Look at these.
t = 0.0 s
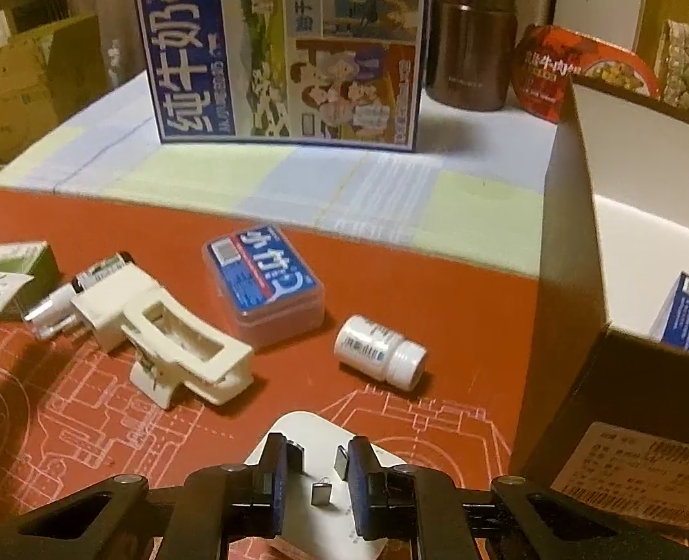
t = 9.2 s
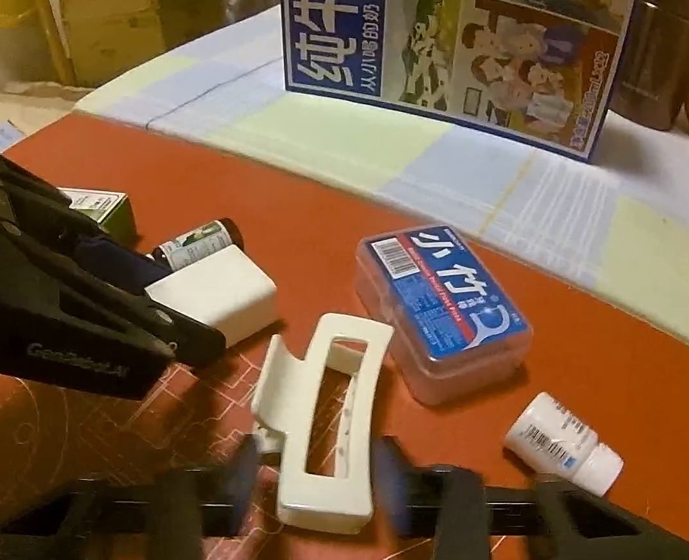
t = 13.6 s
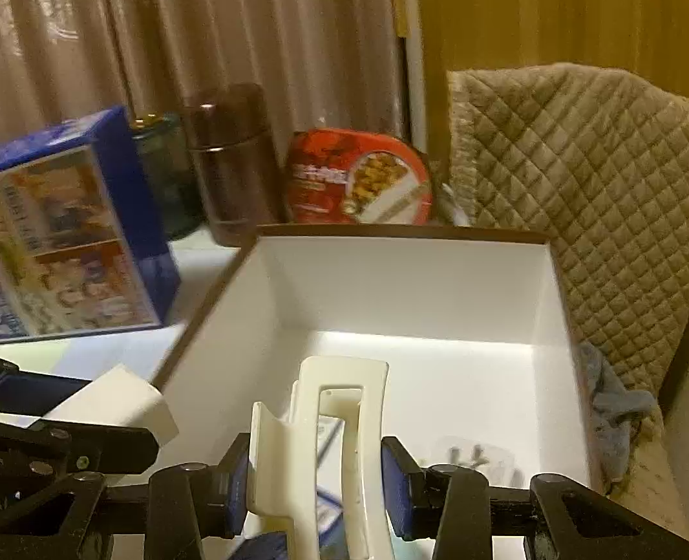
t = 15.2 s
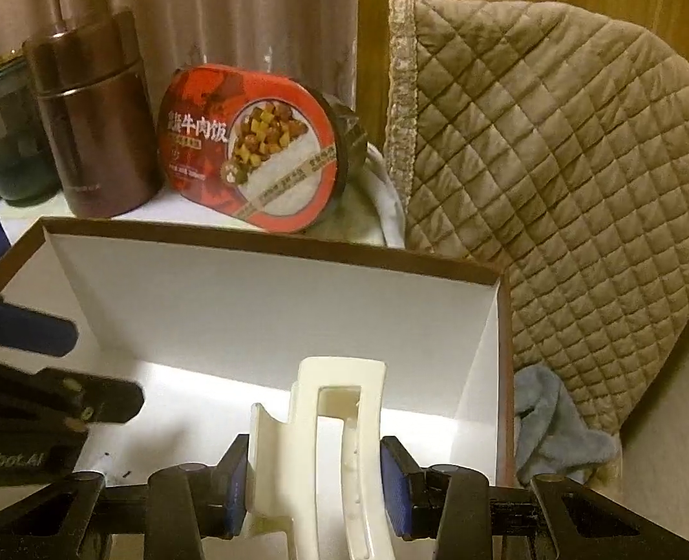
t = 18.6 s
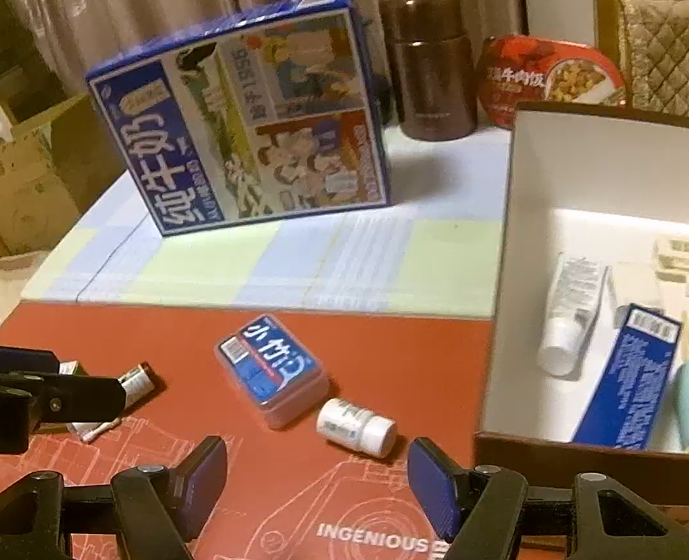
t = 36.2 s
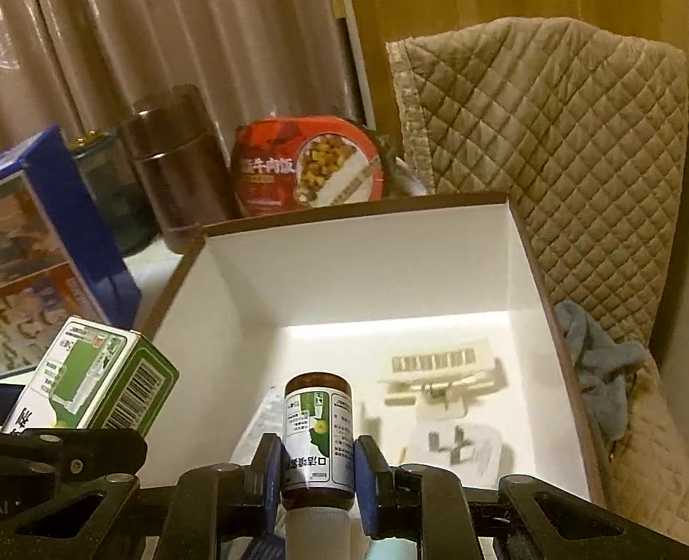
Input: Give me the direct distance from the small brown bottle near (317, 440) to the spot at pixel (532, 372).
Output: 21.9 cm
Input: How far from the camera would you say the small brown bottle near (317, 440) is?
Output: 12.3 cm
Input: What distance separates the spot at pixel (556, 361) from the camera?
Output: 22.4 cm
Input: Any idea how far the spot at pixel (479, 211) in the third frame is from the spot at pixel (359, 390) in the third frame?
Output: 51.2 cm
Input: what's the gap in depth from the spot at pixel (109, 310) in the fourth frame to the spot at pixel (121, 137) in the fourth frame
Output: 13.0 cm
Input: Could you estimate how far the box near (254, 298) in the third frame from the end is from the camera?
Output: 23.9 cm
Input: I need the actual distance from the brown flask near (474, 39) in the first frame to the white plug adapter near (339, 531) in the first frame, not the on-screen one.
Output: 57.0 cm
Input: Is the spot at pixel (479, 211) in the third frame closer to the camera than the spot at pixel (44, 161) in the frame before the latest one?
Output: Yes
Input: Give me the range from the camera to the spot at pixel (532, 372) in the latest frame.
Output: 29.8 cm
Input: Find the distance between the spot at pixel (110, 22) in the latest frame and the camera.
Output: 118.7 cm
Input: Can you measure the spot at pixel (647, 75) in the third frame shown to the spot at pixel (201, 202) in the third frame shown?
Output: 65.4 cm
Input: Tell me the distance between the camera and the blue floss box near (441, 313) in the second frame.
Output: 19.9 cm
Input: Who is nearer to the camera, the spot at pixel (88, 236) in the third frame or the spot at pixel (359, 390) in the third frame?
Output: The spot at pixel (359, 390) in the third frame
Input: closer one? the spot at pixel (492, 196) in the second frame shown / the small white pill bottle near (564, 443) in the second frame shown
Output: The small white pill bottle near (564, 443) in the second frame shown
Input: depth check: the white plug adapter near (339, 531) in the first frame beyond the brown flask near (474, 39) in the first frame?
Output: No
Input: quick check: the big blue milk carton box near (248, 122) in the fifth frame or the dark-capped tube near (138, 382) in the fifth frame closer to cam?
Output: The dark-capped tube
